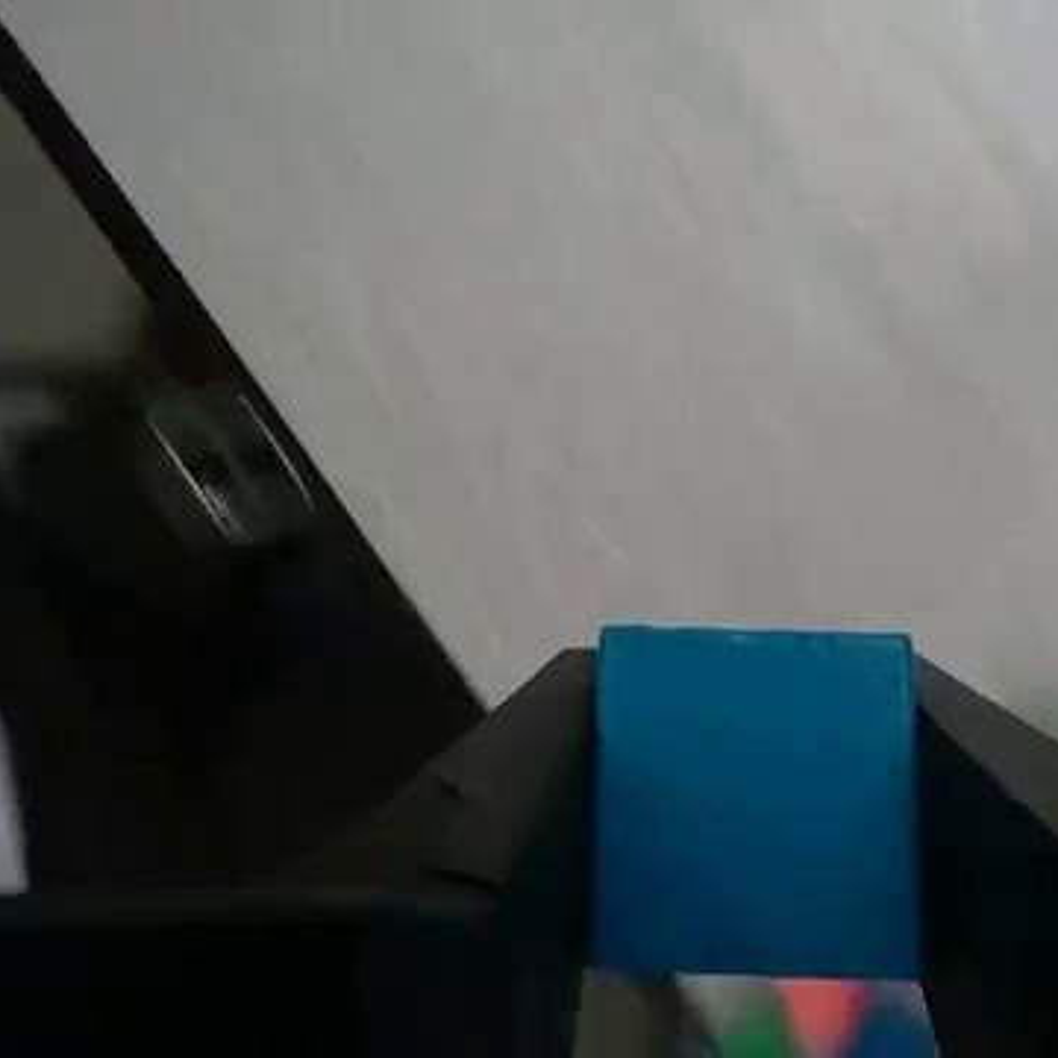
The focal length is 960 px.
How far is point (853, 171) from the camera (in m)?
0.283
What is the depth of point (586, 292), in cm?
33.4
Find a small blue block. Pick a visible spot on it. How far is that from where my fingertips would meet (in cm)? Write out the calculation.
Where the fingertips would meet: at (745, 695), depth: about 10.9 cm
Small blue block: at (753, 794), depth: about 8.7 cm
Ahead = object depth - fingertip depth = 8.7 - 10.9 = -2.2 cm
Right of the fingertips: about -0.1 cm
Down from the fingertips: about 0.5 cm
Distance = sqrt(ahead^2 + right^2 + down^2) = sqrt((-2.2)^2 + (-0.1)^2 + 0.5^2) = 2.3 cm
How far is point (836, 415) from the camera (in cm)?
30.8
